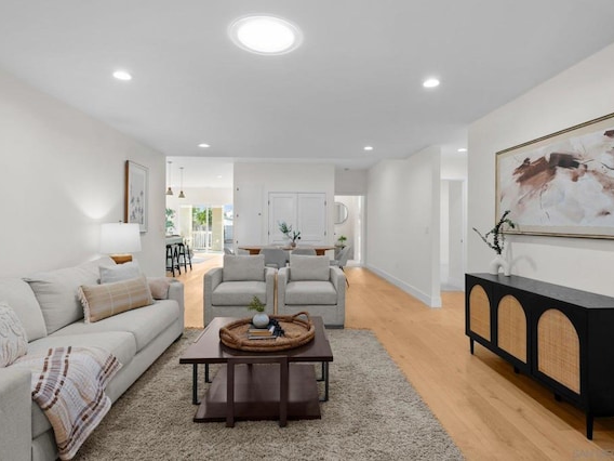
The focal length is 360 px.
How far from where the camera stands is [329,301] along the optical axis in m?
4.22

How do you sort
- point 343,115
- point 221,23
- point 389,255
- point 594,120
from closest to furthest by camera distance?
point 221,23 → point 594,120 → point 343,115 → point 389,255

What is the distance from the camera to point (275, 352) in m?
2.30

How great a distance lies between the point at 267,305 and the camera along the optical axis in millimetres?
4298

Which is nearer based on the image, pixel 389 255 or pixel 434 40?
pixel 434 40

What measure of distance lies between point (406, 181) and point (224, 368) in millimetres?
4883

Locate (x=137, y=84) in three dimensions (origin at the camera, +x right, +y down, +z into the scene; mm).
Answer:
(-1435, -1234, 3077)

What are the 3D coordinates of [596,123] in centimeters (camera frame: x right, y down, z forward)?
(199, -73, 249)

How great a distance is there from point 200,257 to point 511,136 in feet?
36.7

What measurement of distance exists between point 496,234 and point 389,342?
153 centimetres

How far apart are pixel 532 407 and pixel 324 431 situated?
4.89 feet

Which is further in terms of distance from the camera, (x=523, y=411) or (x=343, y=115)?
(x=343, y=115)

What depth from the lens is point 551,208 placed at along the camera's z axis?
288cm

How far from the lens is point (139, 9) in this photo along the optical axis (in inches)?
77.7

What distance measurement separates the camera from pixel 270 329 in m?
2.62

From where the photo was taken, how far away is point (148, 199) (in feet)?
18.7

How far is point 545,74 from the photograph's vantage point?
2.82 m

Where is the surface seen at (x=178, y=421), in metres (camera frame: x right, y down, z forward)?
(-0.80, 1.19, 2.26)

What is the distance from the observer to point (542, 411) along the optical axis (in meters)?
2.44

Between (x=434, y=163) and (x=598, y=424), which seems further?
(x=434, y=163)

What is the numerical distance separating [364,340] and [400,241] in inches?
135

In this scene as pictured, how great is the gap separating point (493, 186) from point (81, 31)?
374 cm

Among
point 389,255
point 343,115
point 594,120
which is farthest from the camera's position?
point 389,255
